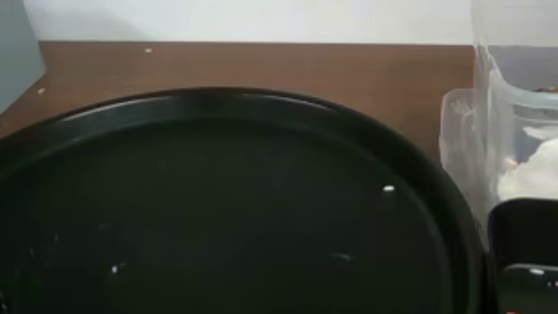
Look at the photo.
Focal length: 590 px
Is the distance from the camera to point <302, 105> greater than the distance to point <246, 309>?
Yep.

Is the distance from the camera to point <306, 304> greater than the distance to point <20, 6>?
Nope.

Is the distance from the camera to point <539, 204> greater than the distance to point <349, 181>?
Nope.

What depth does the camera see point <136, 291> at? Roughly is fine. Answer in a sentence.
Point <136, 291> sits 34 cm from the camera.

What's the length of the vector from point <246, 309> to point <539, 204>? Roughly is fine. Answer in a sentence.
Point <539, 204> lies at a distance from point <246, 309> of about 17 cm.

